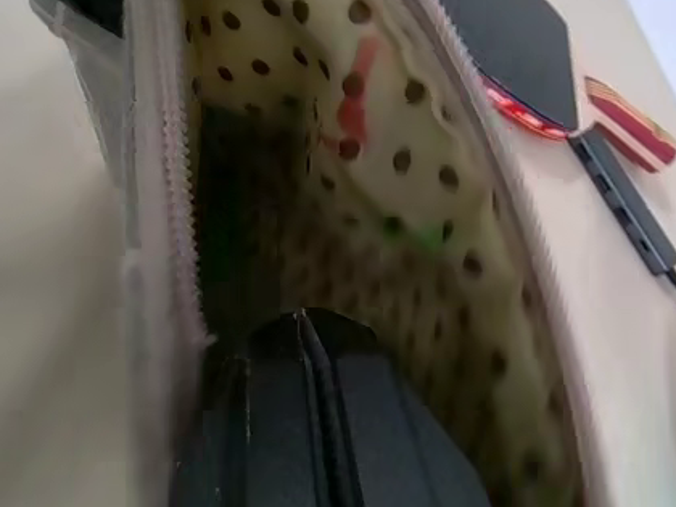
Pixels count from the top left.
> Which is nearest the camera out of the point at (256,467) and the point at (401,218)?
the point at (256,467)
> Tell me the distance between the camera and the point at (171,108). [centimetres] No need to be exact.
7 cm
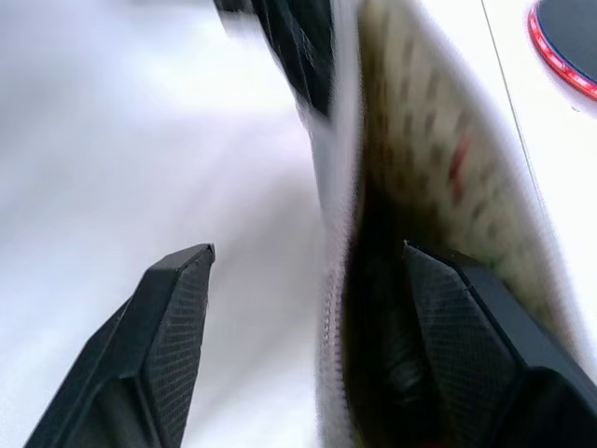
> Which is nearest the camera out of the point at (479,329) and the point at (507,78)?
the point at (479,329)
> Tell me the distance between the camera and the point at (423,245). [centimetres] No need to be exact.
10 cm
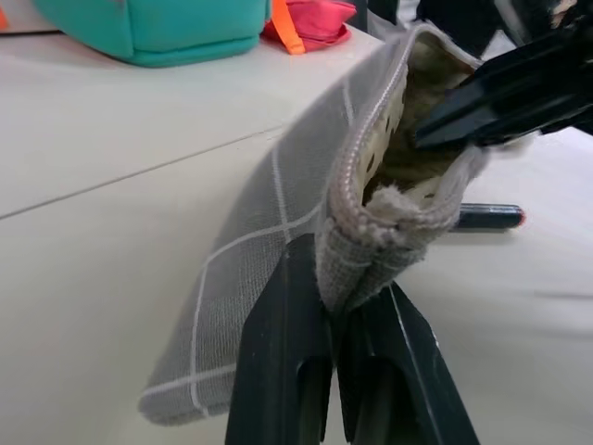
> Which is nearest the camera out of the point at (439,360) and the point at (344,18)?
the point at (439,360)
> Tell me the distance between the camera and the point at (460,99). [centimetres] No need to be exact.
13 cm
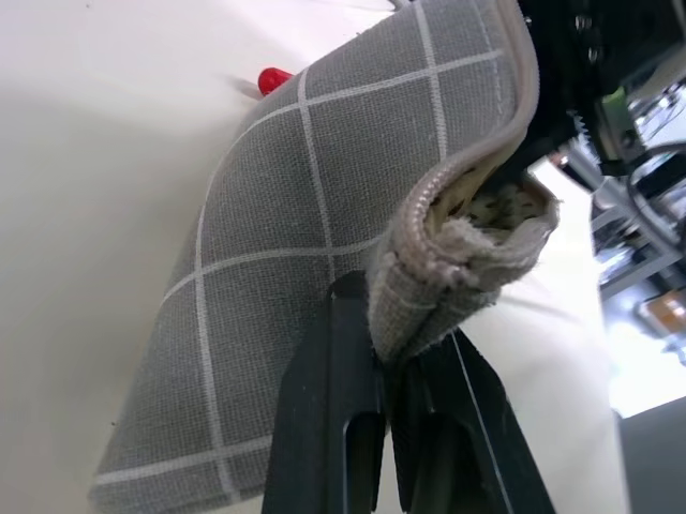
> Which is nearest the camera out of the point at (394,366) and the point at (183,389)?
the point at (394,366)
> Tell me the distance between the camera and the point at (173,289). [centimetres] No need to be exact.
11 cm
